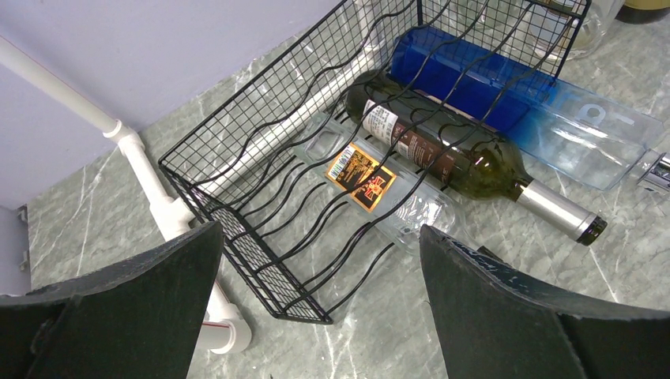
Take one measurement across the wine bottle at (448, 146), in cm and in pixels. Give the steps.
True span: about 28.9 cm
Opposite edges: (348, 91), (602, 231)
Span in the image = sqrt((602 - 348)^2 + (231 - 91)^2) = 290 px
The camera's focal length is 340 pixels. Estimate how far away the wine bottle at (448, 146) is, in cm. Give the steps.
Depth = focal length * true span / span in the image = 340 * 28.9 / 290 = 33.9 cm
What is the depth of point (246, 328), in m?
0.374
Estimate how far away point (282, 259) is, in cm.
41.6
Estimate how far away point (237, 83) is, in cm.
56.4
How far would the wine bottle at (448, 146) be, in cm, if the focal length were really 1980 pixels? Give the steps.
Depth = focal length * true span / span in the image = 1980 * 28.9 / 290 = 197.3 cm
